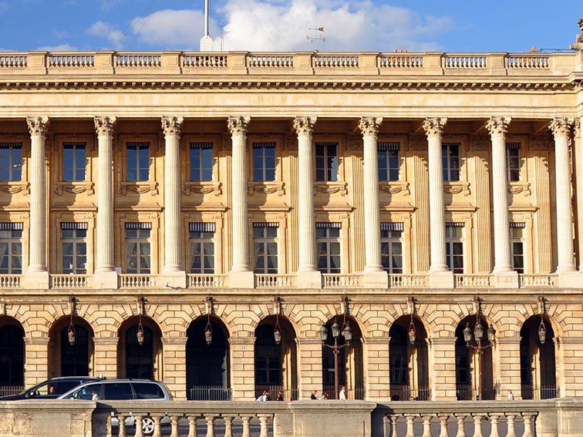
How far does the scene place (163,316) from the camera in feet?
188

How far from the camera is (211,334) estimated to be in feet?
193

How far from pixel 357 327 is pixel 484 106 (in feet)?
40.5

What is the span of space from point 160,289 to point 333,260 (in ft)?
31.4

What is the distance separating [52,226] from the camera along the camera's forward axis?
60102 mm

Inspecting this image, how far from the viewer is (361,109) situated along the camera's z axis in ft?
198

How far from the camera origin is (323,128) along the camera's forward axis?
61574 mm

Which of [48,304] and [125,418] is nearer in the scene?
[125,418]

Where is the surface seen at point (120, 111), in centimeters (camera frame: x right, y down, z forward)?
(-815, -513, 5872)

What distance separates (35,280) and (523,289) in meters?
22.9

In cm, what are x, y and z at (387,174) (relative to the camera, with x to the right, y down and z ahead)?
(478, -221, 6298)

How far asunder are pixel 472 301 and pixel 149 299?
49.8ft

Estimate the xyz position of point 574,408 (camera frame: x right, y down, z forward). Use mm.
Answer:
(4639, 3147, 20912)

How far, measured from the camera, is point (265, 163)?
62.3m

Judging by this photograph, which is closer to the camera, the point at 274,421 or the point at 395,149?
the point at 274,421

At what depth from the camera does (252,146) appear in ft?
204

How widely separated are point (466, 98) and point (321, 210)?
350 inches

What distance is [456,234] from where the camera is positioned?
206ft

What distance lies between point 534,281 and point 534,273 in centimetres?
104

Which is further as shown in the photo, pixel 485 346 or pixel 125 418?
pixel 485 346

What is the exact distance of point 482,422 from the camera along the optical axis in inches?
844
